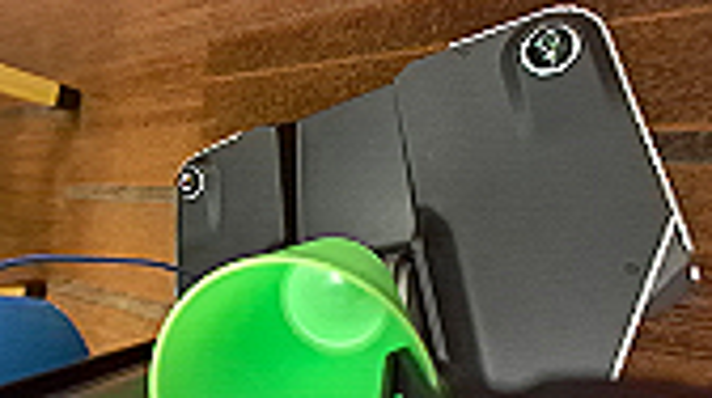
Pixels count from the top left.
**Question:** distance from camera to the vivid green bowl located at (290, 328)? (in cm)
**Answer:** 18.3cm.

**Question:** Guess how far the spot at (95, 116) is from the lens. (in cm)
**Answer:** 119.0cm.

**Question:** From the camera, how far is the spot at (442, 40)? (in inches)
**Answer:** 28.7in.

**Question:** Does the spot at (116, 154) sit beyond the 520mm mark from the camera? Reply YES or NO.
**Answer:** YES.

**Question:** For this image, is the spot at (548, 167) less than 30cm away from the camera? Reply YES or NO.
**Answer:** NO.

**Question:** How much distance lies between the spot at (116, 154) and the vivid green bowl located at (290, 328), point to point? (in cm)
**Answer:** 117.9cm.

